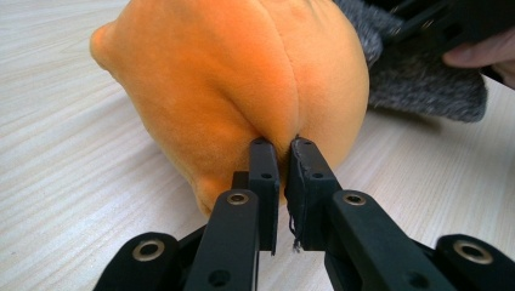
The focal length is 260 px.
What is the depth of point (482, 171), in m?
0.209
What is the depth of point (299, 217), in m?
0.080
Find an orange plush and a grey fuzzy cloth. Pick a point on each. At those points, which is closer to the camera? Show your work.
Orange plush: pixel (237, 70), depth ≈ 9.2 cm
Grey fuzzy cloth: pixel (417, 86), depth ≈ 18.8 cm
Comparison: 9.2 < 18.8
Answer: orange plush
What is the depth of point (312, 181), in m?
0.076
